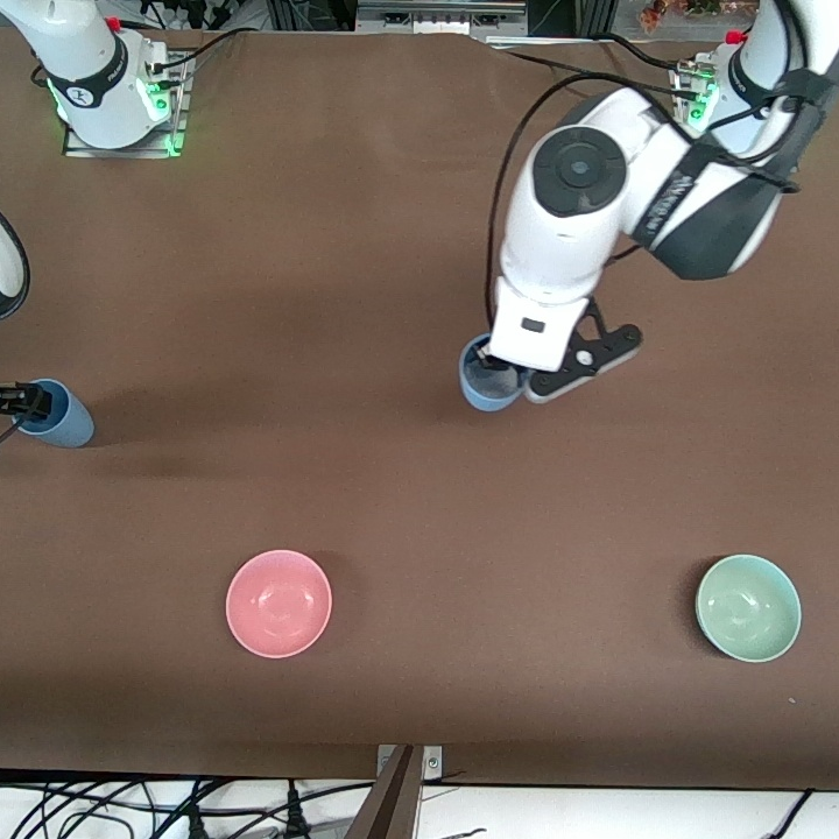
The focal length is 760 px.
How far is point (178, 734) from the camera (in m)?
0.97
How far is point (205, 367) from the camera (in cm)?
113.3
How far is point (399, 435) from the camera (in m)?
1.10
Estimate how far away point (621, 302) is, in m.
1.17
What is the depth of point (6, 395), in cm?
90.1
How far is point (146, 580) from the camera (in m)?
1.03
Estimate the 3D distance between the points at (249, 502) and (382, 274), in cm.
40.4
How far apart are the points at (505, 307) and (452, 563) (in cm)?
48.0
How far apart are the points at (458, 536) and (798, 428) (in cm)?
52.5
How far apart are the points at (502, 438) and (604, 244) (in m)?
0.55
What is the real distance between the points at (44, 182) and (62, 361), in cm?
32.5
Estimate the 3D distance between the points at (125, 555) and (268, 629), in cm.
22.7
